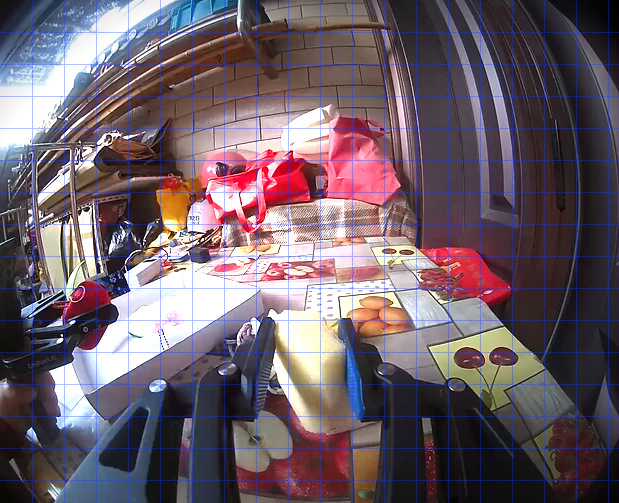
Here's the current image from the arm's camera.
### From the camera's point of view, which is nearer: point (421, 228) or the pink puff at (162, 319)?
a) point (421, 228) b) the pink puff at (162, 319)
b)

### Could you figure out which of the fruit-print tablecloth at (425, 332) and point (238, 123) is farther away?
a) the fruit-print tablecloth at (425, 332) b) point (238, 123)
b)

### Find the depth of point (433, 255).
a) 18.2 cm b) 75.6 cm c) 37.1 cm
b)

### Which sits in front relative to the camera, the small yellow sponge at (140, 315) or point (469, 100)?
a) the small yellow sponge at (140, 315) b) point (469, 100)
a)

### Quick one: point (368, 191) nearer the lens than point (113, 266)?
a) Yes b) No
a)

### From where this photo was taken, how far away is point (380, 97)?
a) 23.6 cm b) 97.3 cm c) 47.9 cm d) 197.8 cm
b)

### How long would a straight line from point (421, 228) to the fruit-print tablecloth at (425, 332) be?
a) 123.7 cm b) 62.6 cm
b)

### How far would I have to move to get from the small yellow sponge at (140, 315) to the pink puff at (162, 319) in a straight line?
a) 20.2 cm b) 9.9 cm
b)

